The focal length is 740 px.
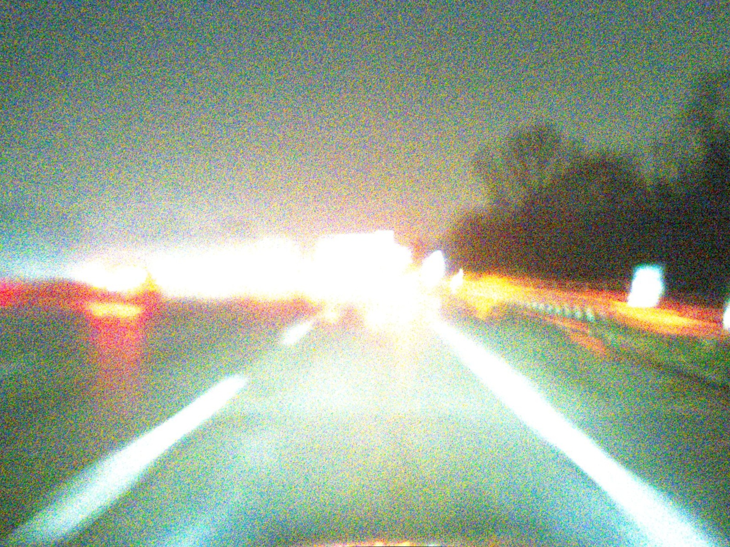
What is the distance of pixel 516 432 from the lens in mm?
7210

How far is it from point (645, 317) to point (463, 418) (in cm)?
1141

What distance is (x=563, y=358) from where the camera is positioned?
1369 centimetres

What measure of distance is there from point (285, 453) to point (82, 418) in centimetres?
266

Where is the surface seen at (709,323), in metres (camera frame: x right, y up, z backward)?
(6.39, -0.89, -13.42)

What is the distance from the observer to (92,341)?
15.9m

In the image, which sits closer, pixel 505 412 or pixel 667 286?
pixel 505 412

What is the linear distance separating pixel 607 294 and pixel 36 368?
1282 cm

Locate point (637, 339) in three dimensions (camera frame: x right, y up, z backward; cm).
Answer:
(588, -136, -1566)

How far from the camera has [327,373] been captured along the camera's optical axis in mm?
11286

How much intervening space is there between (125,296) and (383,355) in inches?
831

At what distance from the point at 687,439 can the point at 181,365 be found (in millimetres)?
7810

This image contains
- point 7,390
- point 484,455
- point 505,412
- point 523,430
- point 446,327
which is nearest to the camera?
point 484,455

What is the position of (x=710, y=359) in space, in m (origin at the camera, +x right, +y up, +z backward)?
(6.09, -1.46, -12.76)

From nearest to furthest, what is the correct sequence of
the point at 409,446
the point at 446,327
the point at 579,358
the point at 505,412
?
1. the point at 409,446
2. the point at 505,412
3. the point at 579,358
4. the point at 446,327

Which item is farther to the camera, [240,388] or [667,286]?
[667,286]

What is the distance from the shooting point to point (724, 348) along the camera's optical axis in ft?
43.8

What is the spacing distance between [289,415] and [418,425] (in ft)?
5.11

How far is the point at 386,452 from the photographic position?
6491mm

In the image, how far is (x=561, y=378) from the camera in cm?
1071

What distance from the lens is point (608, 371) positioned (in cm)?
1197

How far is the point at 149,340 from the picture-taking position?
1614cm

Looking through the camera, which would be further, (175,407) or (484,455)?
(175,407)
